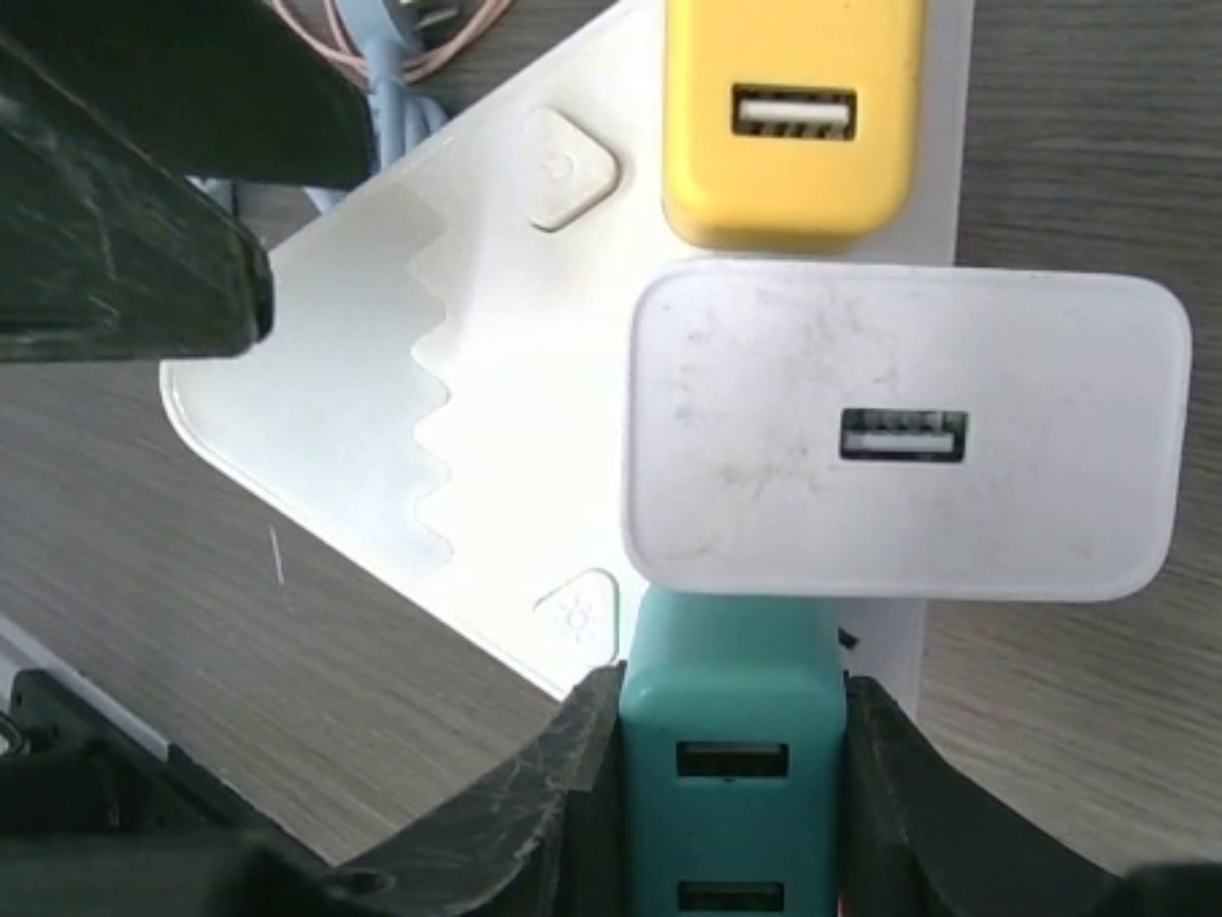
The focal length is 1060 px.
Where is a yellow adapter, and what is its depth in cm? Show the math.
Pixel: (796, 17)
Edges: (666, 87), (917, 87)
Size in the image = 917 - 666 = 251 px
Real size ≈ 2.5 cm
Depth = focal length · real size / size in the image = 1060 · 2.5 / 251 = 10.6 cm
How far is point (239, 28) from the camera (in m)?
0.158
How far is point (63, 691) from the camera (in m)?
0.499
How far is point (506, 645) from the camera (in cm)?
16.4
